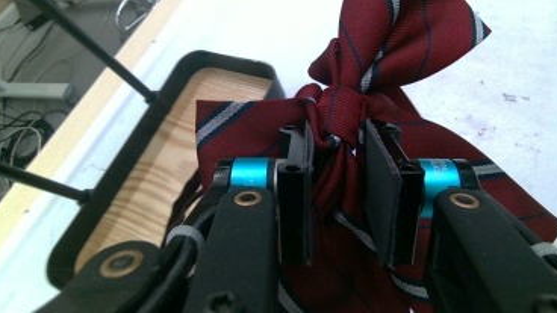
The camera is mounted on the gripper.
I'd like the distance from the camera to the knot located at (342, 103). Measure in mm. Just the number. 98
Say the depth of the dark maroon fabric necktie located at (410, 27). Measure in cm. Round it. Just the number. 10
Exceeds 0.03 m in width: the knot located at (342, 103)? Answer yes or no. no
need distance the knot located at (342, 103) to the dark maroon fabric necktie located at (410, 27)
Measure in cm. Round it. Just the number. 3
